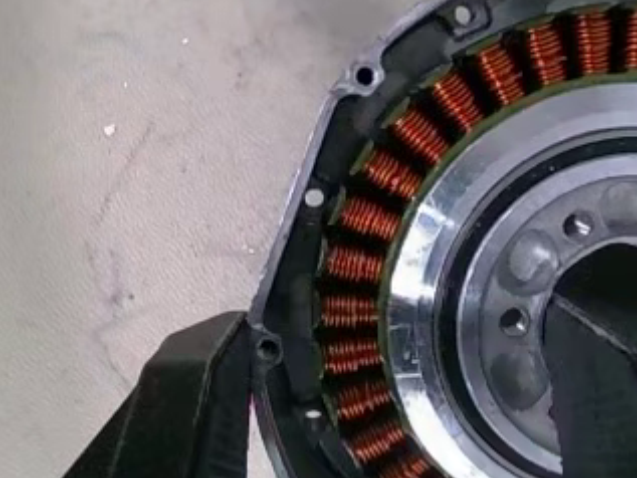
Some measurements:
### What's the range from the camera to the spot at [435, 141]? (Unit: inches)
It's 4.3 inches away.

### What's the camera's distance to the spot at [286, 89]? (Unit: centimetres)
Around 13.9 centimetres.

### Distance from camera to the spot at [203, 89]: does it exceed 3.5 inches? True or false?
True.

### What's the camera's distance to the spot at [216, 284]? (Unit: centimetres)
The spot at [216, 284] sits about 13.7 centimetres away.

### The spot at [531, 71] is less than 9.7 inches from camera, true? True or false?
True.

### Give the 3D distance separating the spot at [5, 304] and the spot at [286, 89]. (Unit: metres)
0.063 metres or so.

